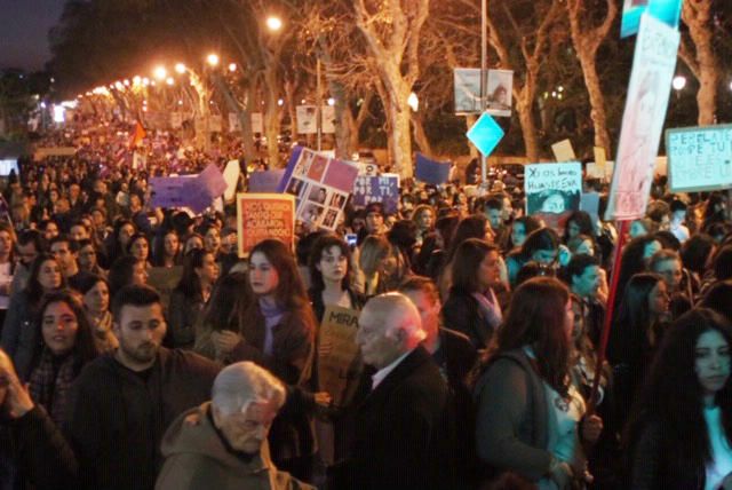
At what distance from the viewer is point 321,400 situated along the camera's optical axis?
18.2 feet

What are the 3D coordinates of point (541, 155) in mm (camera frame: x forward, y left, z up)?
(51688, -8241, 4215)

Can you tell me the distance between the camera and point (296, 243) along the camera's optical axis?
33.4ft

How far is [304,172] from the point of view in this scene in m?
11.7

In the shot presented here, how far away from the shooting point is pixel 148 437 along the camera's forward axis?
4.44 m

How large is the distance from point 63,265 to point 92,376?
472 centimetres

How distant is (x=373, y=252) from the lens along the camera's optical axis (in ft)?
26.9

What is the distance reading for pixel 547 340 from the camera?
14.8 ft

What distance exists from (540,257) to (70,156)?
63344 mm

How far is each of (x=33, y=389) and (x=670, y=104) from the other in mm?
45340

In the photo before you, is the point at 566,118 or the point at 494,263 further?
the point at 566,118

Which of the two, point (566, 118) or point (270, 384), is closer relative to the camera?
point (270, 384)

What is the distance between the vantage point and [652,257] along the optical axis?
7543 mm

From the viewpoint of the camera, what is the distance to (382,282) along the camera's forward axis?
8477 mm

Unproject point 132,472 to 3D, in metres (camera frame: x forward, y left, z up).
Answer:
(4.42, 0.94, -0.91)

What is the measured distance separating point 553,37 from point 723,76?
268 inches

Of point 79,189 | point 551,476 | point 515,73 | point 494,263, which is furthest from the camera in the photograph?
point 515,73

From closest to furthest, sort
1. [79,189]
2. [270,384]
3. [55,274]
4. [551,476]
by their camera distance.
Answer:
[270,384]
[551,476]
[55,274]
[79,189]

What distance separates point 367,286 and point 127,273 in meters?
1.78

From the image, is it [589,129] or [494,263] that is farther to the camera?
[589,129]

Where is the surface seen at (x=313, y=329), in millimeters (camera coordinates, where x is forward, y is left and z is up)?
(5852, 277, -447)

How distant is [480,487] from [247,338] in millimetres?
1810

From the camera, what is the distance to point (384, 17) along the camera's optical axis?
28.9 m
